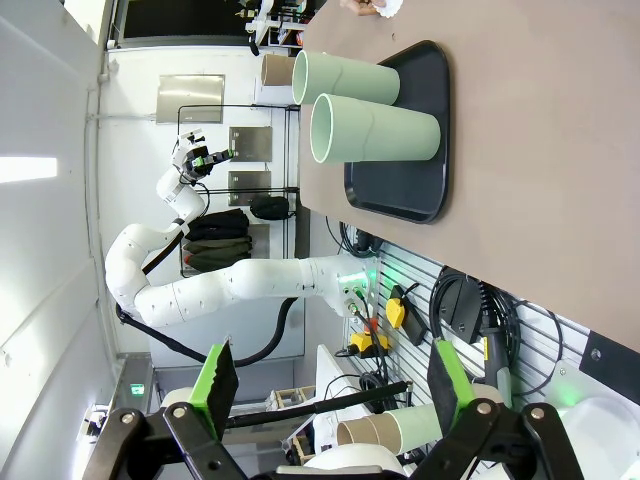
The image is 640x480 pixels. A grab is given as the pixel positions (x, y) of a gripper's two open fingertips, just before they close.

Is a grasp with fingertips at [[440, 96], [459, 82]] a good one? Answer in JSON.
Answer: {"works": false, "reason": "blocked"}

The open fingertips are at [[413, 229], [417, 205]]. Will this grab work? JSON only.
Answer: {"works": true}

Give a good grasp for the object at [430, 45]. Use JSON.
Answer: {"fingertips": [[430, 28], [430, 66]]}

